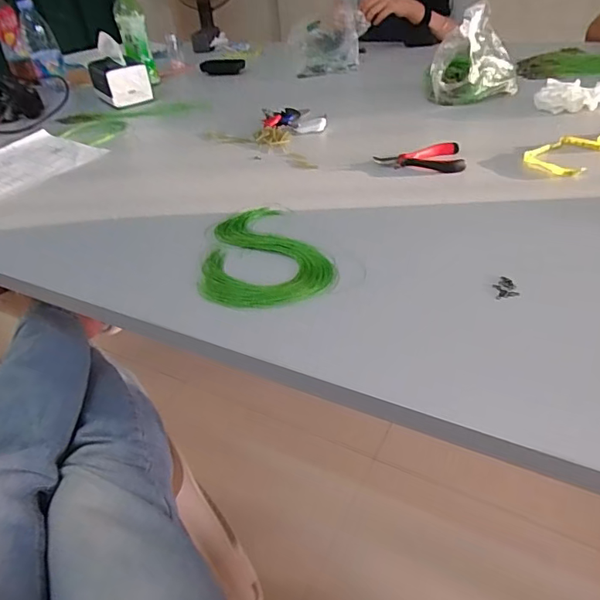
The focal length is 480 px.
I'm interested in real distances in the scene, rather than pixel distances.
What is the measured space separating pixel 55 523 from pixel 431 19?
1296mm

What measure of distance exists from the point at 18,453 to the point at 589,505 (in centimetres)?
108.7

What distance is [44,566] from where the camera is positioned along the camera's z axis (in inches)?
17.76

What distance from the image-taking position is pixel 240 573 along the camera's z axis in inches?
36.10

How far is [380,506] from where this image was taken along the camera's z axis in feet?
3.528

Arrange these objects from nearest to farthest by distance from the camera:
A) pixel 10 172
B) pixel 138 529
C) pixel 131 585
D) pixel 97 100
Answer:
pixel 131 585
pixel 138 529
pixel 10 172
pixel 97 100

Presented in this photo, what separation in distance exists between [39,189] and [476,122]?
0.721 meters

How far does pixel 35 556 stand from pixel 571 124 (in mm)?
890

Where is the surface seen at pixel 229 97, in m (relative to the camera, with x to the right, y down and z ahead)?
(-0.156, -0.445, 1.062)

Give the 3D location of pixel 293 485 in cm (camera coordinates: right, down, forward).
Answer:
(-1.5, 41.7, 108.2)

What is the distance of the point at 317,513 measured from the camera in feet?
3.400

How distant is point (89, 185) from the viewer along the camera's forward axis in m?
0.793

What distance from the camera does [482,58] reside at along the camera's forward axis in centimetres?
79.9

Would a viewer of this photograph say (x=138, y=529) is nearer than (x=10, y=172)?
Yes

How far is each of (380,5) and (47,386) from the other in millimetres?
1090

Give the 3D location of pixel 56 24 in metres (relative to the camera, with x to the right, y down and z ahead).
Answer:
(-1.079, -1.219, 2.132)

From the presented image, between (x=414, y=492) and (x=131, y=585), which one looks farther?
(x=414, y=492)

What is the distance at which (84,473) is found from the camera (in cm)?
52.0

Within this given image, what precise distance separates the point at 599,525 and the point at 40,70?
1.596m

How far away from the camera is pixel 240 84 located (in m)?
1.131

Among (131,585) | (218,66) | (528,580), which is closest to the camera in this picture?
(131,585)

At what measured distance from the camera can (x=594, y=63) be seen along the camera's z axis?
94.2 cm

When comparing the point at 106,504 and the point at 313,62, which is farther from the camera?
the point at 313,62
